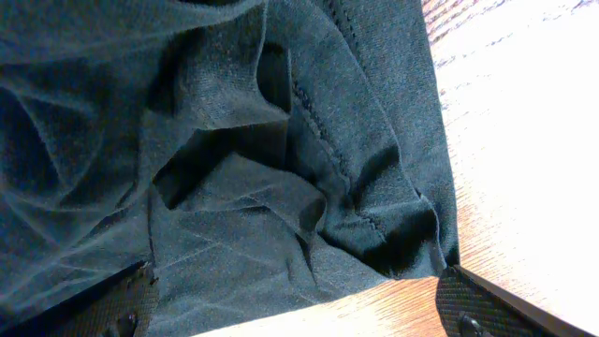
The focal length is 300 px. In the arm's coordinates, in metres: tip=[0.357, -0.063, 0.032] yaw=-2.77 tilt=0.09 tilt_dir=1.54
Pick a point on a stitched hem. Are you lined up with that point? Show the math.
Stitched hem: at (328, 159)
Where the gripper would land: (299, 220)
Offset right in the picture ≈ 0.010 m
Offset up in the picture ≈ 0.026 m
Picture right, in the arm's axes = (cos(yaw), sin(yaw)) = (cos(-2.77), sin(-2.77)) = (-0.932, -0.363)
Picture up, in the arm's axes = (-sin(yaw), cos(yaw)) = (0.363, -0.932)
Move = offset right × picture right + offset up × picture up = 0.010 × (-0.932, -0.363) + 0.026 × (0.363, -0.932) = (0.000, -0.028) m
New position = tip + move = (0.357, -0.063) + (0.000, -0.028) = (0.357, -0.091) m
Distance to move = √(0.000² + (-0.028)²) = 0.028 m
Lined up (within 0.02 m)? 0.028 ≥ 0.02, so no
